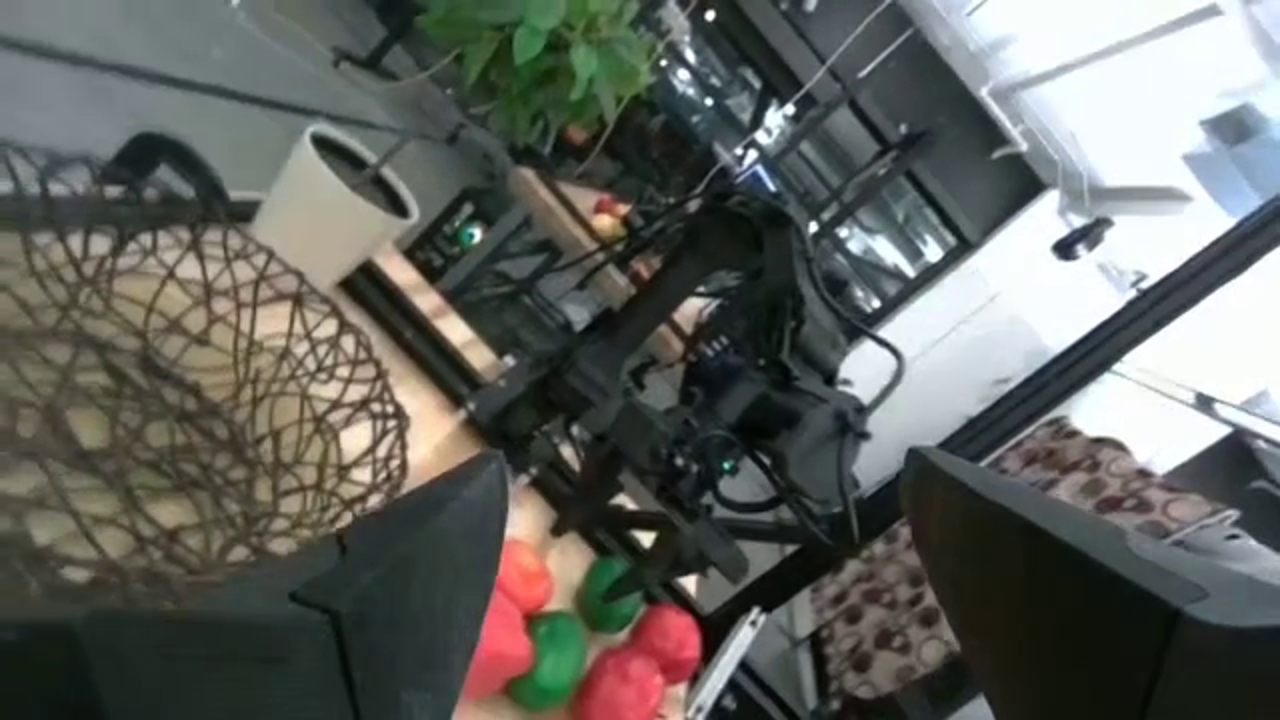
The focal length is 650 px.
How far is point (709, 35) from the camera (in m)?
5.18
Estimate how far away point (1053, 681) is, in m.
0.07
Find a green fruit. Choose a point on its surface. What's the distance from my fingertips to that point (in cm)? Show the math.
Where the fingertips would meet: at (706, 481), depth ≈ 11.0 cm
Green fruit: at (607, 617), depth ≈ 68.9 cm
Ahead = object depth − fingertip depth = 68.9 − 11.0 = 57.9 cm
Right of the fingertips ≈ -5.2 cm
Down from the fingertips ≈ 24.6 cm
Distance = √(ahead² + right² + down²) = √(57.9² + (-5.2)² + 24.6²) = 63.1 cm
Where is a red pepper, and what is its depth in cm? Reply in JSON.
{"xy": [621, 691], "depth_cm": 56.8}
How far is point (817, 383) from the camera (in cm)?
48.6
